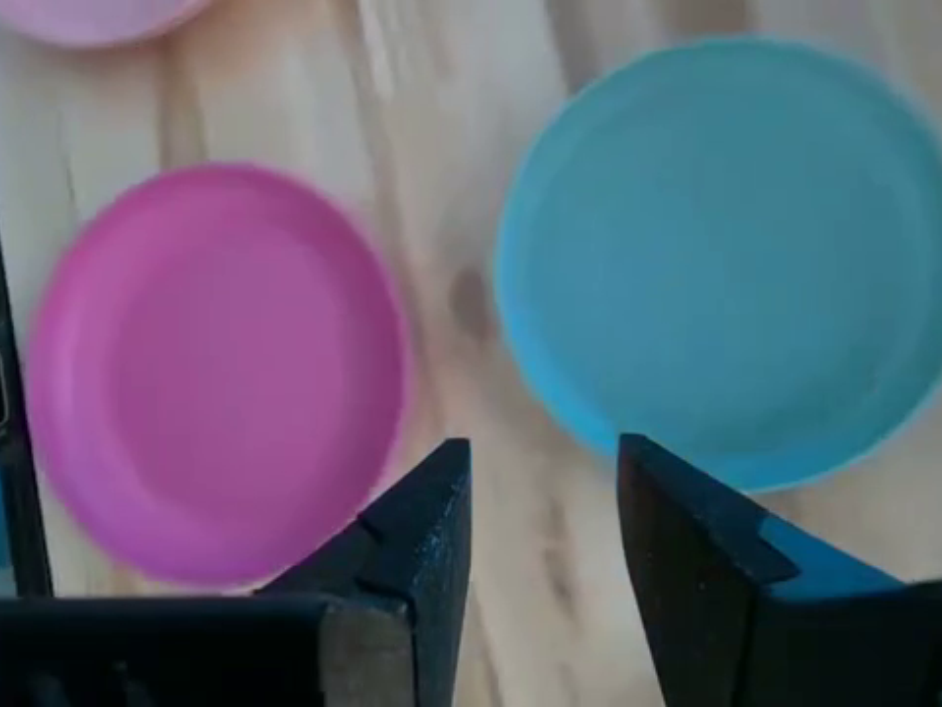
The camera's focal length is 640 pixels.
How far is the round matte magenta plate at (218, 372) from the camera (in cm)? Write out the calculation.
True span ≈ 20.1 cm
Opposite edges: (98, 540), (337, 209)
Span in pixels = √((337 - 98)² + (540 - 209)²) = 408 px
Distance = focal length · true span / span in pixels = 640 · 20.1 / 408 = 31.5 cm
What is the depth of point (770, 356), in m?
0.269
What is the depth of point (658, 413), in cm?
27.7
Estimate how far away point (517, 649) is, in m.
0.285
